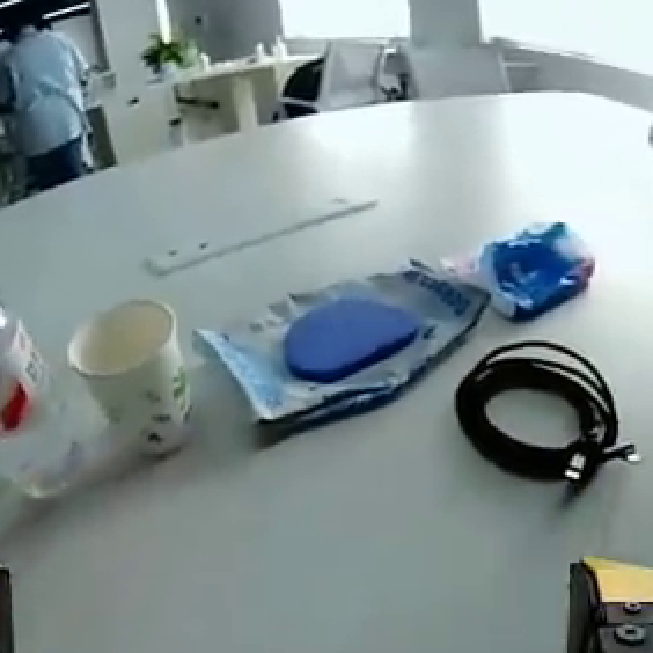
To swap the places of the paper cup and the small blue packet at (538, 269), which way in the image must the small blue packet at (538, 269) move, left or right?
left
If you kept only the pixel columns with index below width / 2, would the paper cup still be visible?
yes
